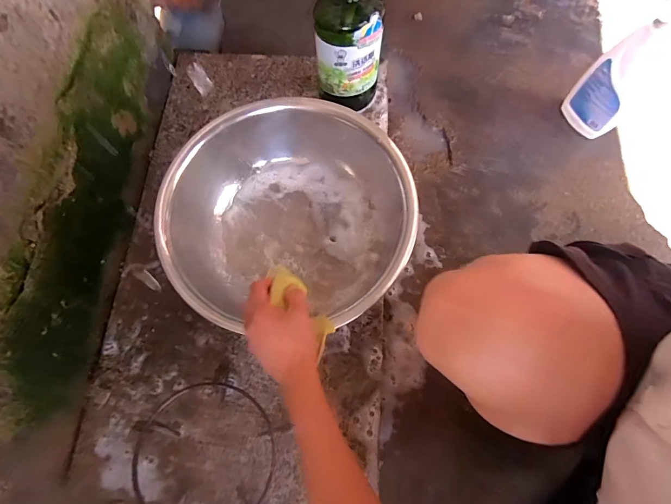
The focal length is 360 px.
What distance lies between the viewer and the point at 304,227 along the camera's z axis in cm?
60.8

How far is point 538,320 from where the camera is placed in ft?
0.711

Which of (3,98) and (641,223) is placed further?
(641,223)

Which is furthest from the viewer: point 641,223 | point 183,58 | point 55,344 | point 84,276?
point 183,58

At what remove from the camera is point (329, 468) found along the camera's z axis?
0.296 m

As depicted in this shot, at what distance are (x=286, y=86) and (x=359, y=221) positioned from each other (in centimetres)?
33.7

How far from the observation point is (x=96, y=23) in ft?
1.786

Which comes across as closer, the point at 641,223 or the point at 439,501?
the point at 439,501

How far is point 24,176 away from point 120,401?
34.3 centimetres

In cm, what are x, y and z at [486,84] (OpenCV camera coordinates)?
(31.5, -34.8, 74.6)

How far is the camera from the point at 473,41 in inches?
30.61

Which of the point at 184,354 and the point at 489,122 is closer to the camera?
the point at 184,354

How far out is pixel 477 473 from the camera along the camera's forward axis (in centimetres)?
52.0

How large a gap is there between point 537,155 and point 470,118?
14.7 centimetres

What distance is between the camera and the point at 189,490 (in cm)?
50.2

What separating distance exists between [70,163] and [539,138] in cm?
79.8

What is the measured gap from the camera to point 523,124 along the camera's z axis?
0.708m

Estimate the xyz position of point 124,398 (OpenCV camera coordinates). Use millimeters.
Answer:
(-323, 224, 548)

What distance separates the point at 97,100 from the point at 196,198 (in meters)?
0.199

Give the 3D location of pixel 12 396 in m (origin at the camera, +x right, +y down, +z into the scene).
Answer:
(-0.393, 0.175, 0.436)

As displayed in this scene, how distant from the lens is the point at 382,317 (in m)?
0.584

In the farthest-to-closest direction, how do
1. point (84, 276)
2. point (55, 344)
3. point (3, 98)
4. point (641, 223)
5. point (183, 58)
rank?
point (183, 58), point (641, 223), point (84, 276), point (55, 344), point (3, 98)

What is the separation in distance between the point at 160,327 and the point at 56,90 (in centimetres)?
36.6
